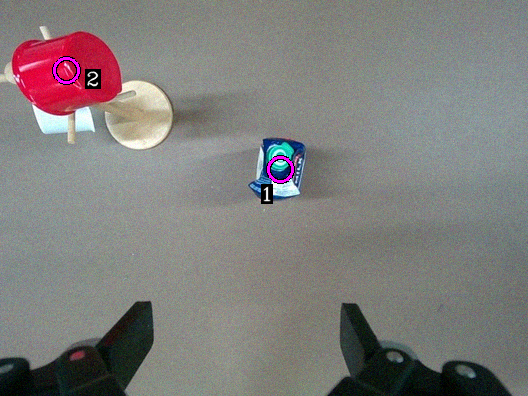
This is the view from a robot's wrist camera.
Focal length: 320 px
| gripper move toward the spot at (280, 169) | right by 27mm; up by 81mm; forward by 249mm |
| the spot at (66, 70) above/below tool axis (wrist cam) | up by 169mm |
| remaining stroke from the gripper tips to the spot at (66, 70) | 135mm |
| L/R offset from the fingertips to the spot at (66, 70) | left by 170mm |
